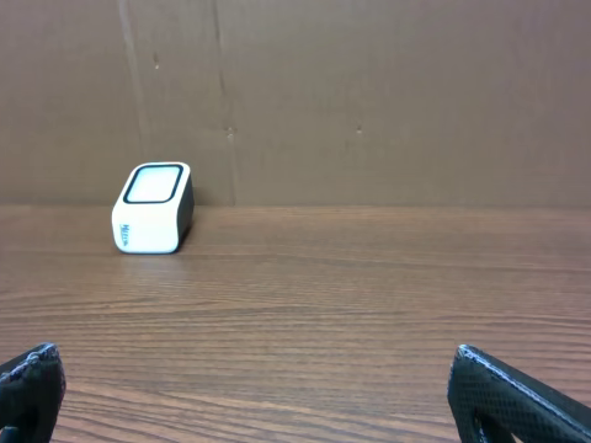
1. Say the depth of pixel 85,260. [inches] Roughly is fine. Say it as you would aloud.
Twenty inches
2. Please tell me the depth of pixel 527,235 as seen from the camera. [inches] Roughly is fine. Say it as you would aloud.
Twenty-one inches
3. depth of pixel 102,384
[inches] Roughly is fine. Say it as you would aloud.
Thirteen inches
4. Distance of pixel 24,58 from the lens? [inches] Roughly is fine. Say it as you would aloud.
Twenty-four inches
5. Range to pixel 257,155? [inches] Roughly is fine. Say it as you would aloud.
Twenty-five inches
